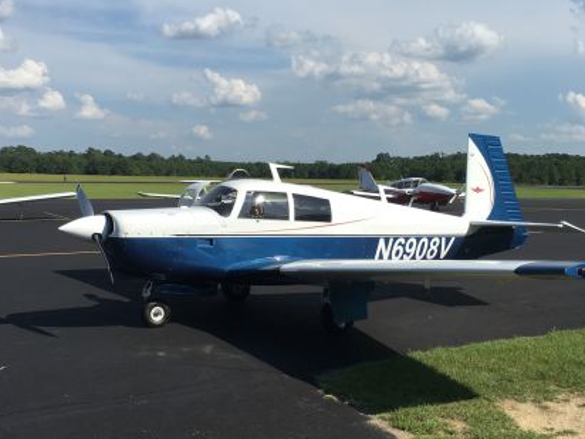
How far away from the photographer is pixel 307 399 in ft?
20.8

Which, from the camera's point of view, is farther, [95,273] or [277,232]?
[95,273]

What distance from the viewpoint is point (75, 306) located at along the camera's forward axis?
10.8 m

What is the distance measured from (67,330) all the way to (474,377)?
5.88 metres

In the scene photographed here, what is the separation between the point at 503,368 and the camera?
23.9ft

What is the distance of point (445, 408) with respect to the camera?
5988 millimetres

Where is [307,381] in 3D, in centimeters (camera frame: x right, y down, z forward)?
(17, 187, 697)

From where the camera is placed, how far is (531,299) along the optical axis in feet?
39.0

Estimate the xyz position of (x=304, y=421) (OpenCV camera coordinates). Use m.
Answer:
(0.12, 1.92, 5.76)

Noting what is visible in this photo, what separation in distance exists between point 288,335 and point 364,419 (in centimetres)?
336

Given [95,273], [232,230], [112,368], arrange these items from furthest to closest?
1. [95,273]
2. [232,230]
3. [112,368]

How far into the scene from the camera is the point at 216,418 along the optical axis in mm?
5838

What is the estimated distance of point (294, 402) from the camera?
6.26 m

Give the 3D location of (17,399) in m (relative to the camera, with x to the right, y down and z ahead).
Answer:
(-2.83, 1.86, 6.31)

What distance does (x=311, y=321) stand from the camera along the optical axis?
32.7ft

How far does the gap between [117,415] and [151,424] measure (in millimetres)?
434

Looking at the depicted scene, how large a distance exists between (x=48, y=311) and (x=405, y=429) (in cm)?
704

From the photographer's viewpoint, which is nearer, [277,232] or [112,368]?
[112,368]

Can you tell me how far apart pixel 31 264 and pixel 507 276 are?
492 inches

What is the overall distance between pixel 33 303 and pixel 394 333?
643 cm

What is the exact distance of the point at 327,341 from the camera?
28.7ft

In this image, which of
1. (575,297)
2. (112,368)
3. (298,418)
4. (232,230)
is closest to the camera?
(298,418)

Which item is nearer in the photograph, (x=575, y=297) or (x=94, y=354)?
(x=94, y=354)
